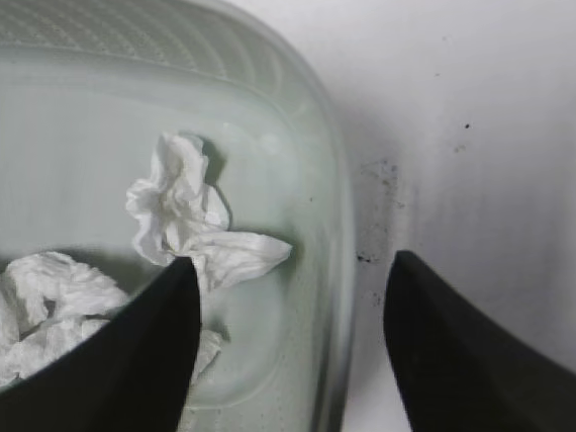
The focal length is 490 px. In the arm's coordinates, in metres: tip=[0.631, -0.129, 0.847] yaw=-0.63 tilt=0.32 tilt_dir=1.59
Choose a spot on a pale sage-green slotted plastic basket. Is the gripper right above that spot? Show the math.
Pale sage-green slotted plastic basket: pixel (48, 151)
Where the gripper would land: (320, 237)
Offset right in the image: about -0.101 m
Offset up in the image: about 0.029 m
Image right, in the arm's axes = (cos(yaw), sin(yaw)) = (cos(-0.63), sin(-0.63)) = (0.808, -0.589)
Image up, in the arm's axes = (-sin(yaw), cos(yaw)) = (0.589, 0.808)
Move = offset right * image right + offset up * image up = -0.101 * (0.808, -0.589) + 0.029 * (0.589, 0.808) = (-0.065, 0.083) m
New position = tip + move = (0.631, -0.129) + (-0.065, 0.083) = (0.566, -0.046) m
Distance to move = sqrt((-0.065)^2 + 0.083^2) = 0.105 m
Lined up (within 0.02 m)? 0.105 >= 0.02, so no
